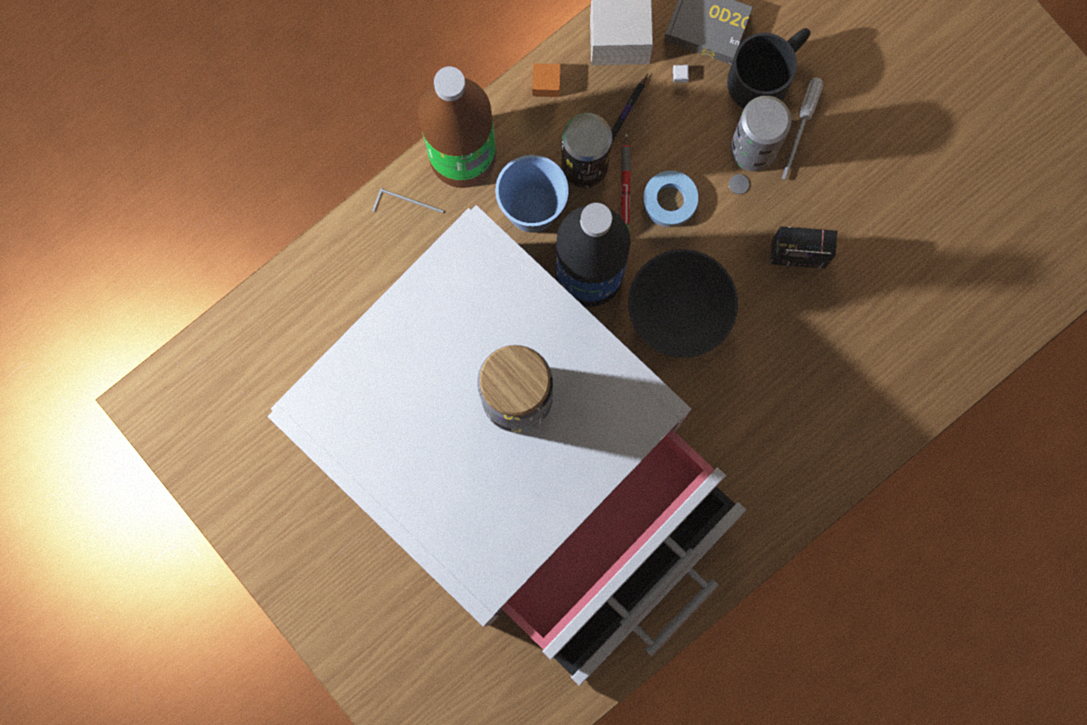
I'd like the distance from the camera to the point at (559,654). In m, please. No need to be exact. The depth is 2.0m.
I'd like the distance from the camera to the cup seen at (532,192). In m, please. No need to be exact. The depth is 2.2m.
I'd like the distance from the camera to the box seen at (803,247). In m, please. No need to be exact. The depth is 2.1m.
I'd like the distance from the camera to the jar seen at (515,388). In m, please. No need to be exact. The depth is 1.8m.
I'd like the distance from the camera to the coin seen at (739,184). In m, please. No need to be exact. The depth is 2.2m.
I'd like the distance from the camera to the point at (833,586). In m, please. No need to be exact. The depth is 2.9m.
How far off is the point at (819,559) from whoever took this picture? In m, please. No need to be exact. Somewhere near 2.9m.
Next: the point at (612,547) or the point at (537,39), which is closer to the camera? That would be the point at (612,547).
